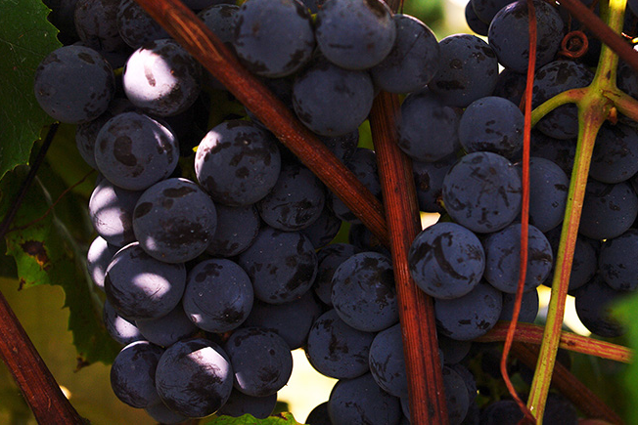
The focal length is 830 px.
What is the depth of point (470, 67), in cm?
17.4
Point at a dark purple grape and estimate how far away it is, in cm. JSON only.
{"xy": [238, 163], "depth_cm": 16.4}
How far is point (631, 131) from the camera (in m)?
0.175
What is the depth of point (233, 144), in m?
0.165
